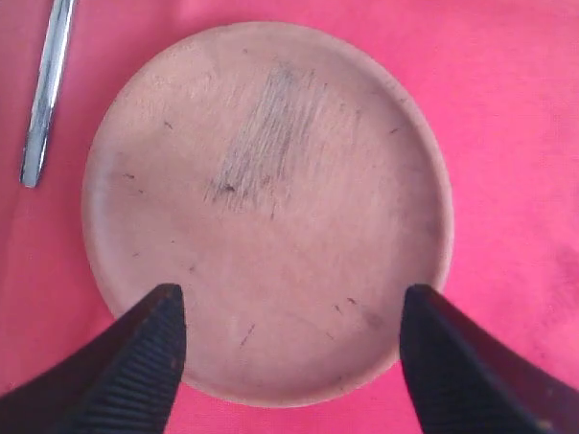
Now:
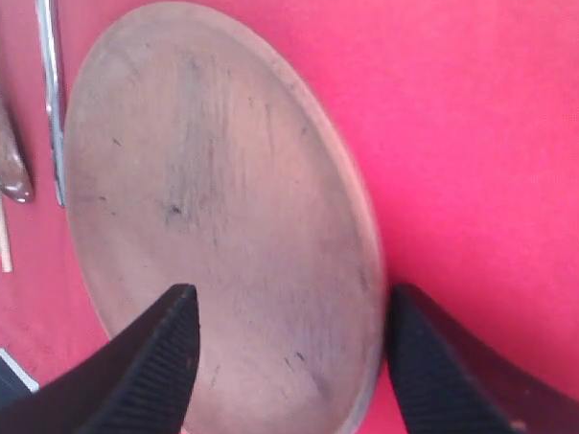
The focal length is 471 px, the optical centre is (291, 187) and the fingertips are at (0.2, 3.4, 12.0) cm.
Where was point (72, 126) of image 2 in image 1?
[120, 105]
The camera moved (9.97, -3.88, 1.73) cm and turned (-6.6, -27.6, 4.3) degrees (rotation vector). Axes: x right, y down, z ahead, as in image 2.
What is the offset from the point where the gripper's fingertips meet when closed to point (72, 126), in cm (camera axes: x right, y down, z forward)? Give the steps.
Match in image 1: (120, 105)
Lens distortion: small
Without the rotation = (120, 105) rotated by (6.6, 27.6, -4.3) degrees = (345, 57)
Disparity in x = 345 - 72 = 273 px
Pixels from centre = 345 - 291 = 54 px
Depth = (focal length * move right - pixels from centre * move ahead) / disparity = (471 * 9.97 - 54 * 1.73) / 273 = (4695.87 - 93.42) / 273 = 4602.45 / 273 = 16.9 cm
Right of the camera = (x - centre x) * depth / focal length = (72 - 291) * 16.9 / 471 = -7.9 cm
Down from the camera = (y - centre y) * depth / focal length = (126 - 187) * 16.9 / 471 = -2.2 cm
Offset = (right, down, depth) - fingertips = (-7.9, -2.2, 16.9) - (0.2, 3.4, 12.0) = (-8.1, -5.6, 4.9) cm
Between the fingers? no
